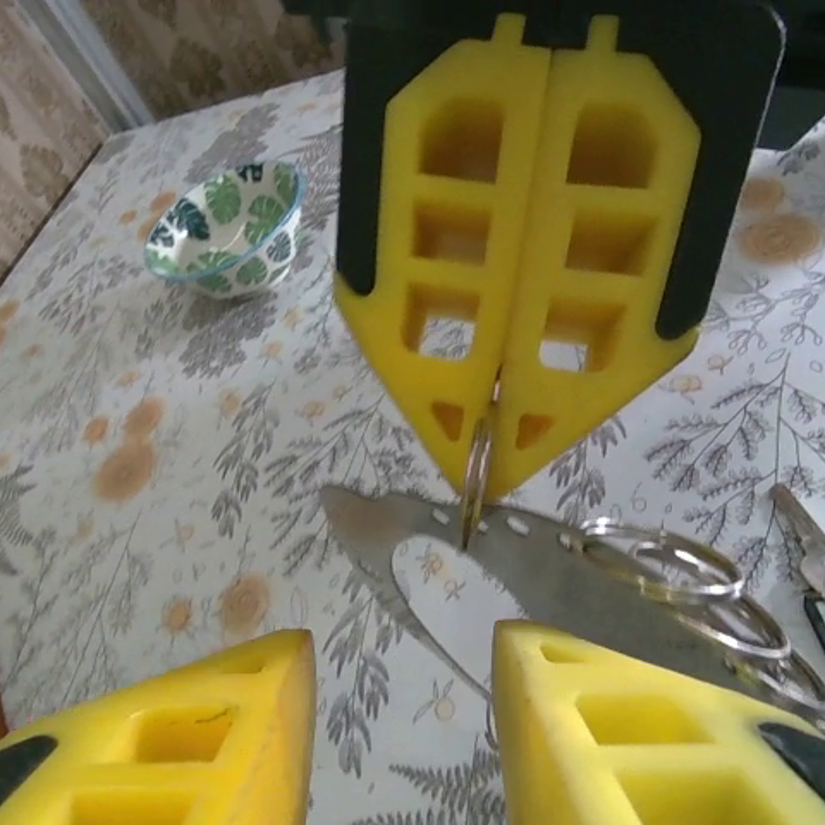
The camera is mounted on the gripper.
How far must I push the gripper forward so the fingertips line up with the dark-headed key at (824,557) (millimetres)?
~133 millimetres.
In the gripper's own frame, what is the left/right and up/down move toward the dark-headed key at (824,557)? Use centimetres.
16.1 centimetres to the right, 8.6 centimetres down.
